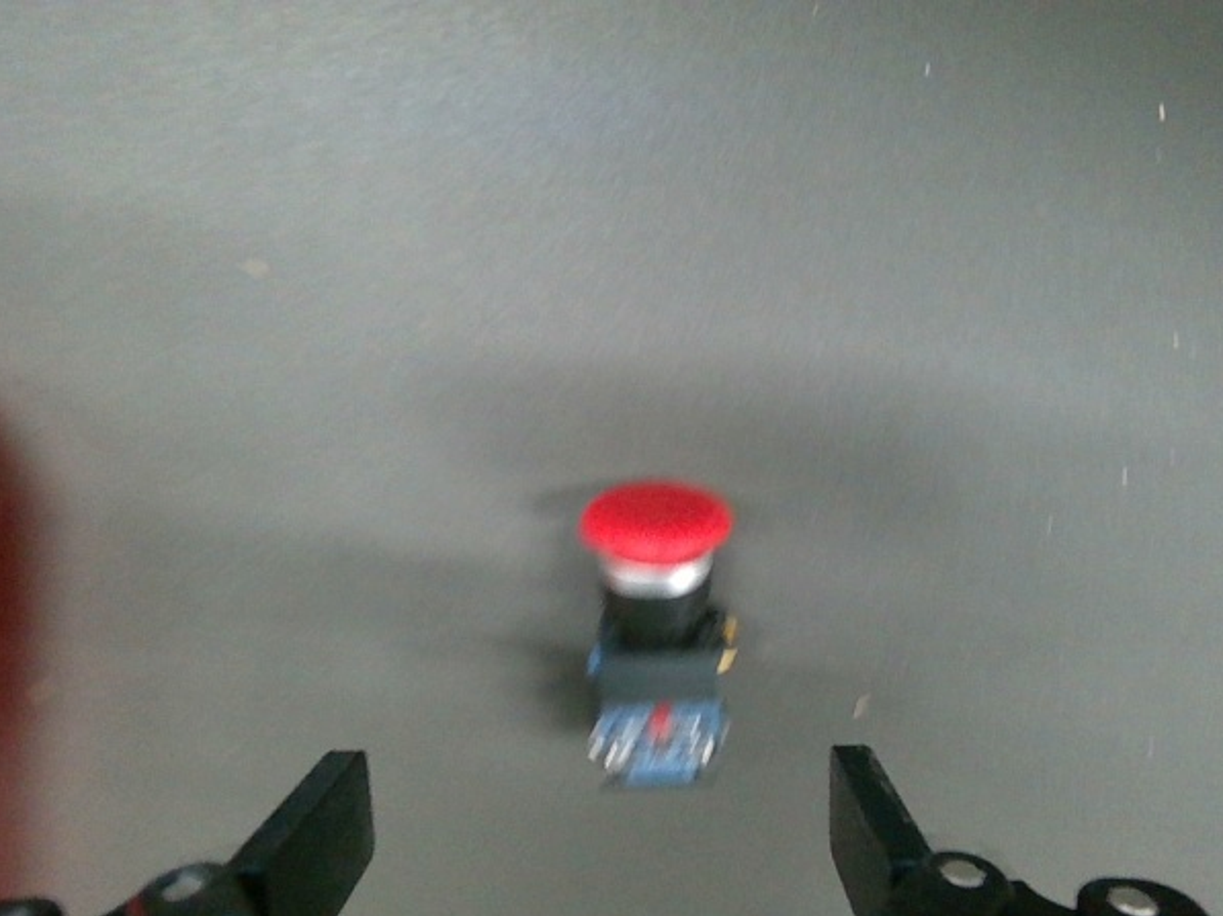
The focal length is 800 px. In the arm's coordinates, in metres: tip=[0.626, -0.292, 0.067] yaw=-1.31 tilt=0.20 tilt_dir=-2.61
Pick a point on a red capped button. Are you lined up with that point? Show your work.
Red capped button: at (658, 617)
Where the gripper would land: (604, 687)
Offset right in the picture ≈ 0.015 m
Offset up in the picture ≈ 0.018 m
Picture right, in the arm's axes = (cos(yaw), sin(yaw)) = (cos(-1.31), sin(-1.31)) = (0.258, -0.966)
Picture up, in the arm's axes = (-sin(yaw), cos(yaw)) = (0.966, 0.258)
Move = offset right × picture right + offset up × picture up = 0.015 × (0.258, -0.966) + 0.018 × (0.966, 0.258) = (0.021, -0.010) m
New position = tip + move = (0.626, -0.292) + (0.021, -0.010) = (0.647, -0.302) m
Length of the move = √(0.021² + (-0.010)²) = 0.023 m
Lined up (within 0.02 m)? 0.023 ≥ 0.02, so no
